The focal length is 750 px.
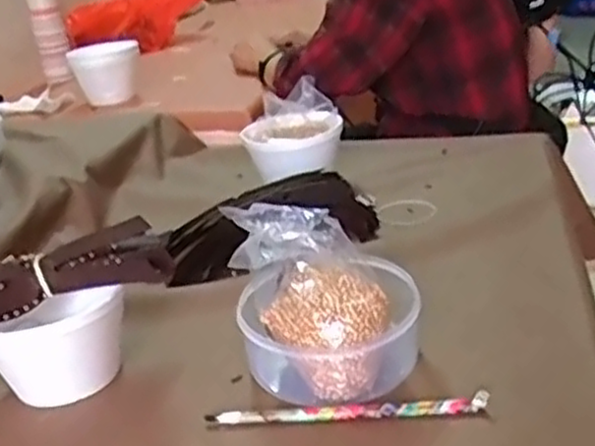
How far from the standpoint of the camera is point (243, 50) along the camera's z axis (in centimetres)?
149.1

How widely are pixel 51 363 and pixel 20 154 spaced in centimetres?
54.3

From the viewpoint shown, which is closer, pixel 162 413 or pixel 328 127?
pixel 162 413

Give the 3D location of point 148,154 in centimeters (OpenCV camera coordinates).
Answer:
(-22.1, -10.2, 111.4)

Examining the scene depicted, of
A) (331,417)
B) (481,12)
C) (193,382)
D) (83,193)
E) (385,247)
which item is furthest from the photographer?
(481,12)

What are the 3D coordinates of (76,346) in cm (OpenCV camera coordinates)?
(-17.5, 9.8, 59.3)

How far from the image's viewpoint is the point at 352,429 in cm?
53.0

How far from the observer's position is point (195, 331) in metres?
0.66

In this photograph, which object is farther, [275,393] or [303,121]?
[303,121]

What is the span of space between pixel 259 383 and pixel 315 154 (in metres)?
0.42

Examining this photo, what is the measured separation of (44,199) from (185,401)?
410 mm

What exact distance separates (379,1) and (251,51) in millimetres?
308

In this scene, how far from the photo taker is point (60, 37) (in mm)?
1670

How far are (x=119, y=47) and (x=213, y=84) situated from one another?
212 mm

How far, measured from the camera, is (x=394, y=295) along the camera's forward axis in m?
0.62

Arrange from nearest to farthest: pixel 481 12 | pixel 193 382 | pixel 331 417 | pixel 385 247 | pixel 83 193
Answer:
pixel 331 417
pixel 193 382
pixel 385 247
pixel 83 193
pixel 481 12

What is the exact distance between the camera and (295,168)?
945 millimetres

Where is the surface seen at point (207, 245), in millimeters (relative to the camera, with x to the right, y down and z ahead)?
(-94, 23, 780)

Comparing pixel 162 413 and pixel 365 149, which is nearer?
pixel 162 413

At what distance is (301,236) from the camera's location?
54.0cm

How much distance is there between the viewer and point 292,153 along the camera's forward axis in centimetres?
93.5

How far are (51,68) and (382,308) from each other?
135.0cm

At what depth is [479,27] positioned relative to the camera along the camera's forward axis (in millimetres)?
1281
